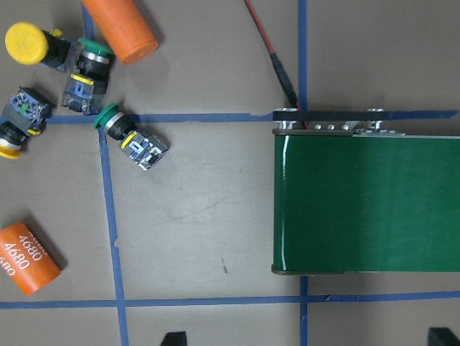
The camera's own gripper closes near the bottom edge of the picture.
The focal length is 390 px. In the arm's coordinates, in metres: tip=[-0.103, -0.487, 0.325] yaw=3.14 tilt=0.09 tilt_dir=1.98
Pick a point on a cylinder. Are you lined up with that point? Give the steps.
Cylinder: at (114, 12)
Spot straight below the gripper: (278, 203)
Error right in the picture ~ -0.163 m
Error up in the picture ~ 0.201 m
Picture right, in the arm's axes = (cos(yaw), sin(yaw)) = (cos(3.14), sin(3.14)) = (-1.000, 0.002)
Picture up, in the arm's axes = (-sin(yaw), cos(yaw)) = (-0.002, -1.000)
Move = error right * picture right + error up * picture up = -0.163 * (-1.000, 0.002) + 0.201 * (-0.002, -1.000) = (0.163, -0.201) m
Target = tip + move = (-0.103, -0.487) + (0.163, -0.201) = (0.060, -0.688) m
Distance to move = sqrt(0.163**2 + (-0.201)**2) = 0.259 m
Lined up (within 0.02 m)? 0.259 >= 0.02, so no
